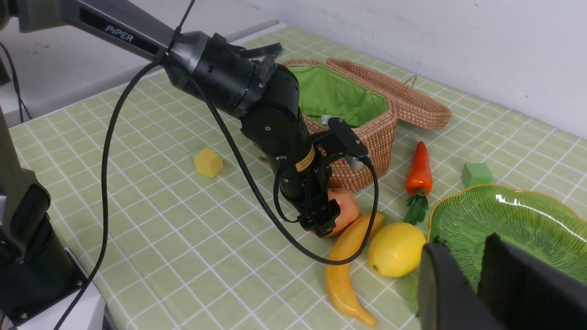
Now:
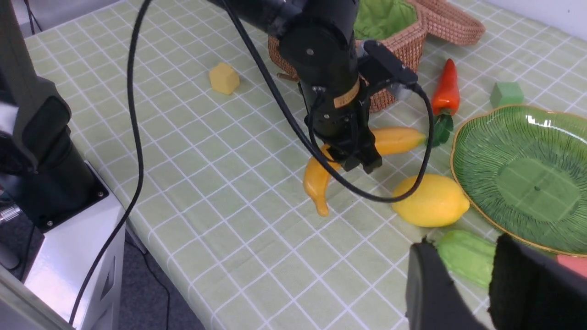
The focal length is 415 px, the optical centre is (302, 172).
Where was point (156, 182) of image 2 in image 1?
[137, 268]
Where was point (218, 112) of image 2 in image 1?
[201, 196]
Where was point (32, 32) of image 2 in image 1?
[21, 120]
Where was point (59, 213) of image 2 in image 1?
[35, 305]
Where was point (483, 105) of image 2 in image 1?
[455, 185]
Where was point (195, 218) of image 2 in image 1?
[175, 306]
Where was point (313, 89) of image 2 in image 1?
moved
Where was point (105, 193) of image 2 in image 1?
[84, 282]
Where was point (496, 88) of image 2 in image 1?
[466, 169]
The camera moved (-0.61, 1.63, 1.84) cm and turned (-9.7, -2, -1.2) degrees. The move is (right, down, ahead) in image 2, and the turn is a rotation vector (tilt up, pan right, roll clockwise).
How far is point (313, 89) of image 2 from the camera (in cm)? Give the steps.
Match in image 1: it moved, so can't triangulate
Estimated depth ≈ 38.0 cm
